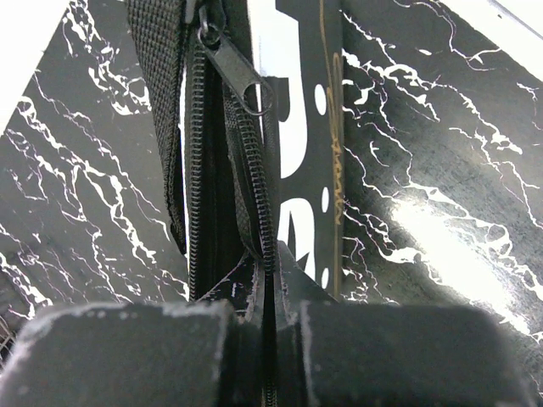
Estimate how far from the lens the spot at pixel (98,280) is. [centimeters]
42.8 cm.
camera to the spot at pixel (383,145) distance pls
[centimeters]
30.4 cm.
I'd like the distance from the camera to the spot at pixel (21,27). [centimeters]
40.3 cm.
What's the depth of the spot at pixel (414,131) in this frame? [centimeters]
29.5 cm.
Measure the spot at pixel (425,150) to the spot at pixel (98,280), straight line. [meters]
0.413 m.
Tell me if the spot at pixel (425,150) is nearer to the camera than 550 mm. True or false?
True.
